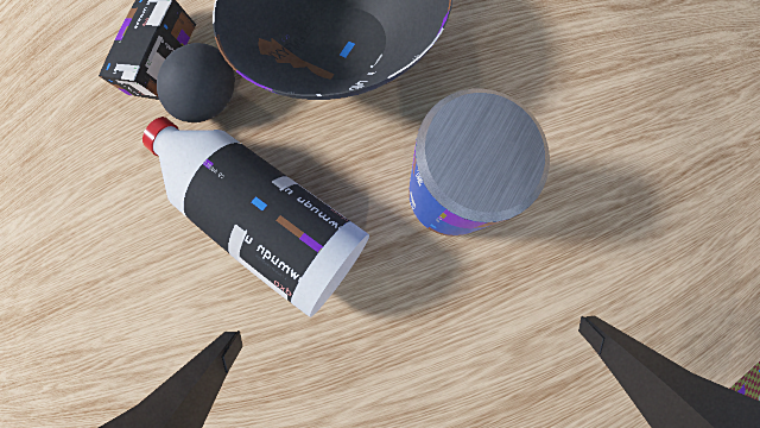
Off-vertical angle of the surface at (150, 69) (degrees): 0°
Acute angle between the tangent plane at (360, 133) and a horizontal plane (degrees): 0°
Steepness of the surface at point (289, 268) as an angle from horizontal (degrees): 18°
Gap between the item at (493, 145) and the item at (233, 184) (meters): 0.036 m
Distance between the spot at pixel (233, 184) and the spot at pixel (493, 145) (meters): 0.158 m
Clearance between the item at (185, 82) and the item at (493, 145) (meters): 0.157 m
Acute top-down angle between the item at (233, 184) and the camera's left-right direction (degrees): 35°
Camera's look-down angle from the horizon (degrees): 83°
